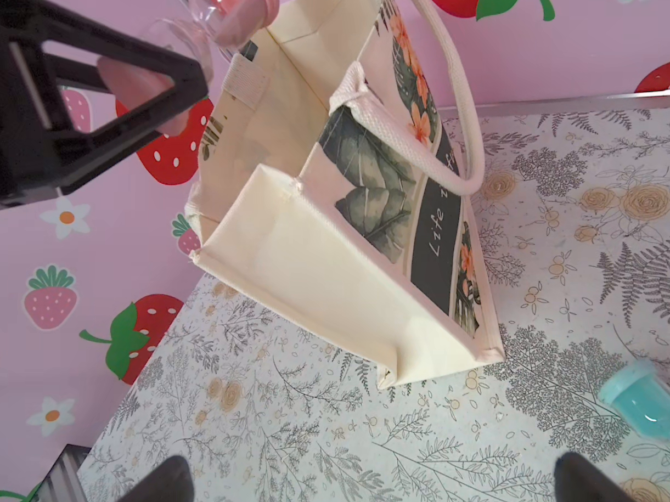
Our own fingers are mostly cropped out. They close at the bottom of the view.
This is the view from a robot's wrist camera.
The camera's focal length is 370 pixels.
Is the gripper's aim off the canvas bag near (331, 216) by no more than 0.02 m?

Nope.

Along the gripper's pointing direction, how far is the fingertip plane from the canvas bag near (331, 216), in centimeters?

13.5

